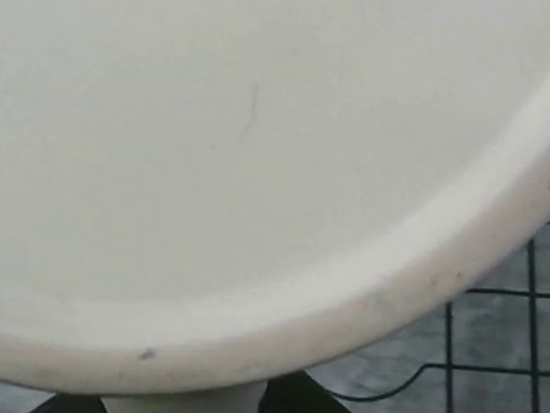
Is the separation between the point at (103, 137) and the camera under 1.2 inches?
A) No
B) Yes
A) No

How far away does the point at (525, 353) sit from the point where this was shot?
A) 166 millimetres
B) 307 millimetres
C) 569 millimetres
B) 307 millimetres

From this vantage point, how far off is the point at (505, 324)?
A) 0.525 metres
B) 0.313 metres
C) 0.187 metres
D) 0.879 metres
B) 0.313 metres

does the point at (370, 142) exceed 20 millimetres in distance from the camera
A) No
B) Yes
B) Yes

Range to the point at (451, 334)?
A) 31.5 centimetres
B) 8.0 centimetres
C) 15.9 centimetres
A) 31.5 centimetres

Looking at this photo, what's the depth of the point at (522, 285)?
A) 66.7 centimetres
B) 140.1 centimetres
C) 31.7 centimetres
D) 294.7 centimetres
C) 31.7 centimetres

